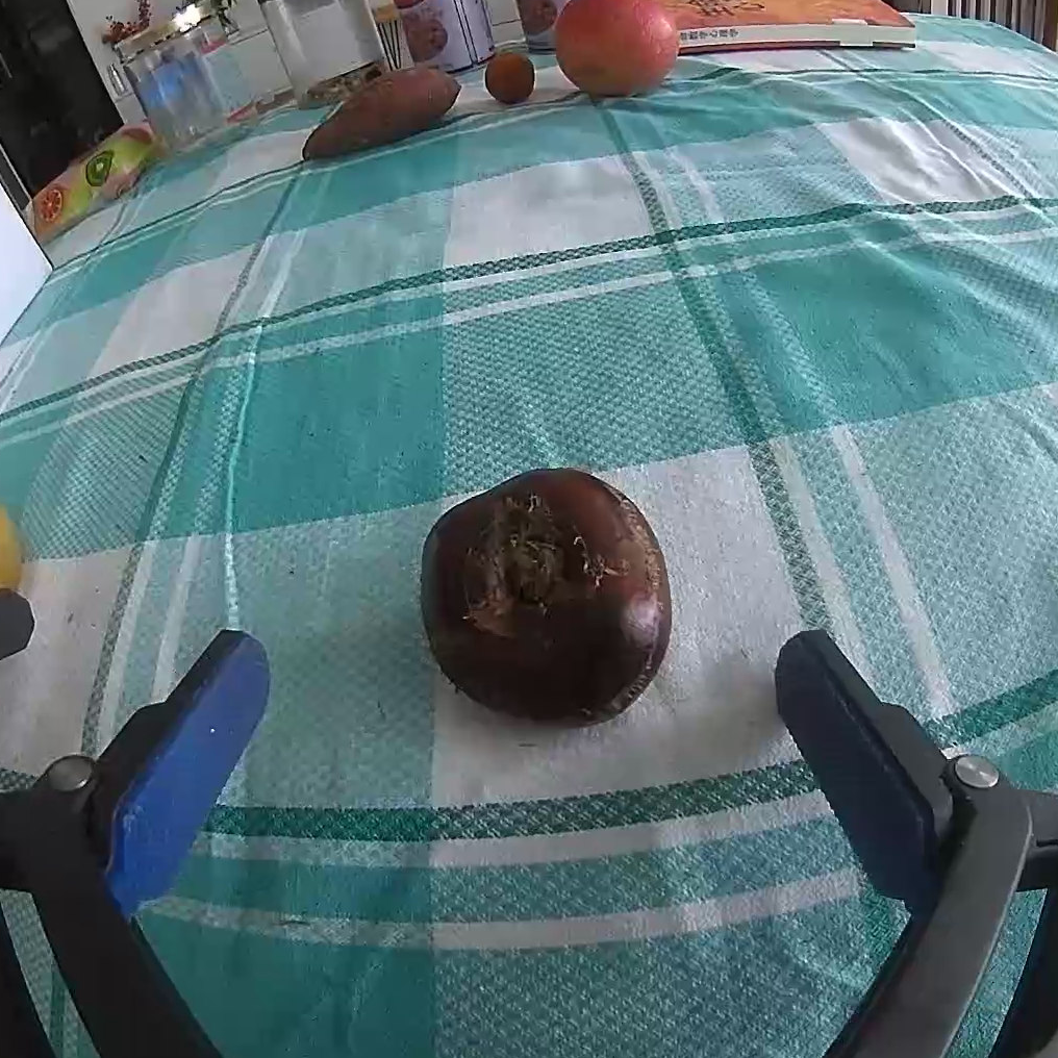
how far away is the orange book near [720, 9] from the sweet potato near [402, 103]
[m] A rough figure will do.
Roughly 0.23 metres.
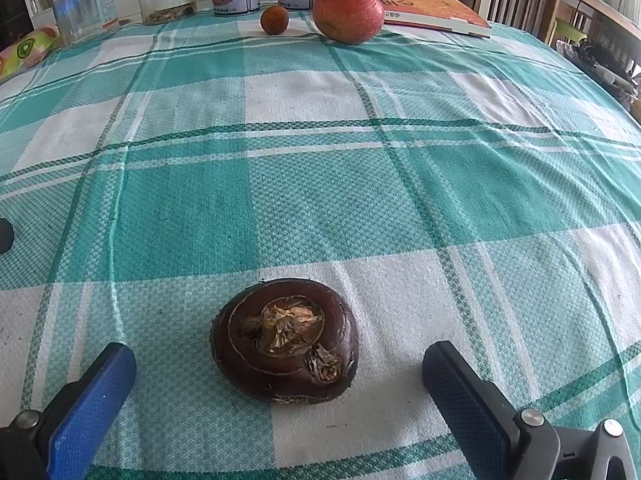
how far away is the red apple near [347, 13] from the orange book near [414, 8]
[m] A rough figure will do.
Roughly 0.16 metres.
